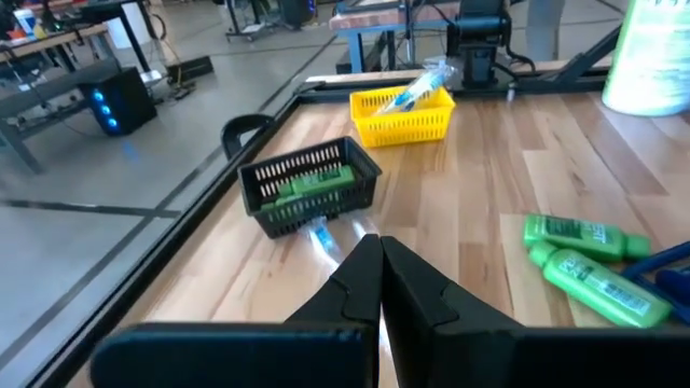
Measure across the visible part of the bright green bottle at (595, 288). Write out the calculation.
Actual size ≈ 3.6 cm
Endpoints: (586, 305), (607, 268)
Size in the image = √((607 − 586)² + (305 − 268)²) = 43 px
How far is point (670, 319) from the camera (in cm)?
26.2
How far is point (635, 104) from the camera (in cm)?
51.4
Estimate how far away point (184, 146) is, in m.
2.767
